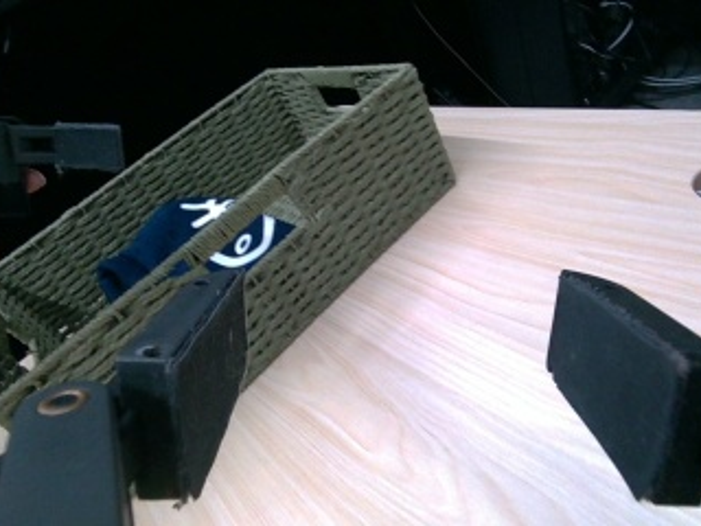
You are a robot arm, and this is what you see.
<question>Check whether the distance from the camera to the basket at (360, 187) exceeds 0.28 metres.</question>
<answer>Yes</answer>
<question>Check whether the distance from the camera to the surface at (213, 204) exceeds 0.9 metres.</question>
<answer>No</answer>
<question>Check whether the distance from the camera to the surface at (239, 62) exceeds 2 metres.</question>
<answer>No</answer>
